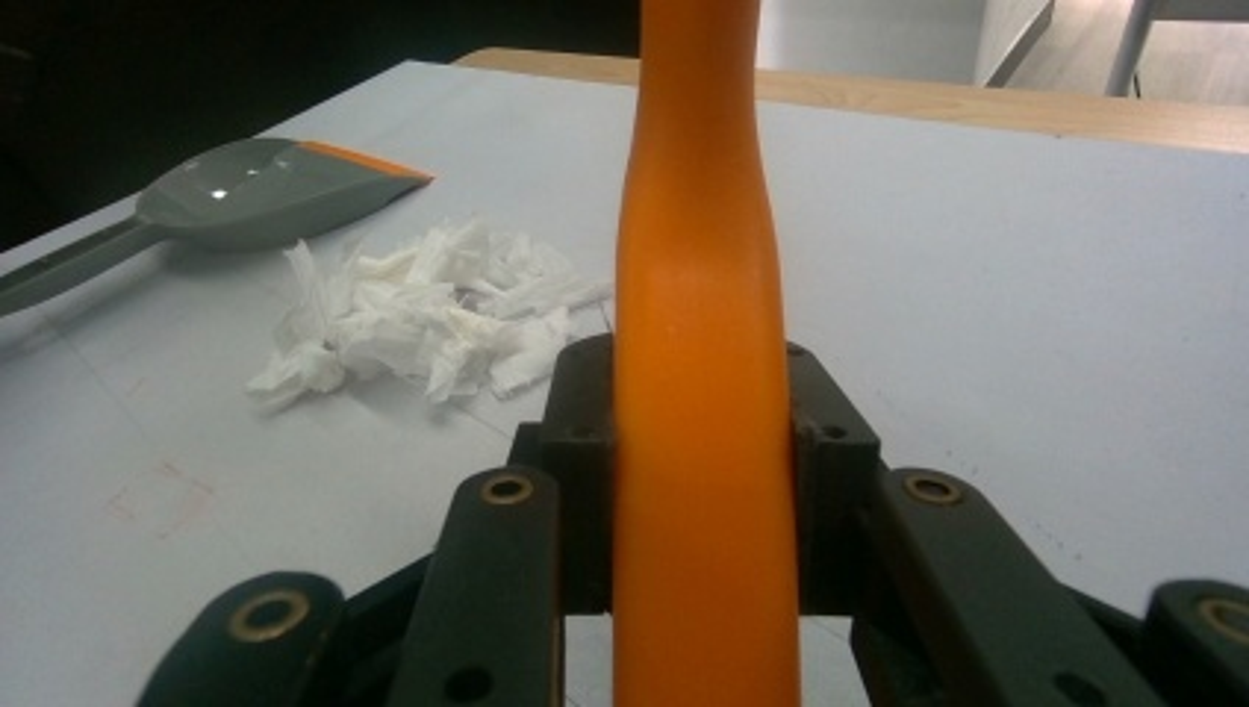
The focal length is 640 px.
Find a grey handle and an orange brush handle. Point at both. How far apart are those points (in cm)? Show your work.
Grey handle: pixel (54, 272), depth ≈ 38.1 cm
Orange brush handle: pixel (705, 593), depth ≈ 7.2 cm
Offset in the image plane ≈ 35.8 cm
Depth offset = 38.1 - 7.2 = 30.9 cm
Straight-line distance = √(offset in the image plane² + depth offset²) = √(35.8² + 30.9²) = 47.3 cm
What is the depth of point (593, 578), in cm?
7.9
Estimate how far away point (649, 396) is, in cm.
8.1
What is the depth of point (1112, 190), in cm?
29.6
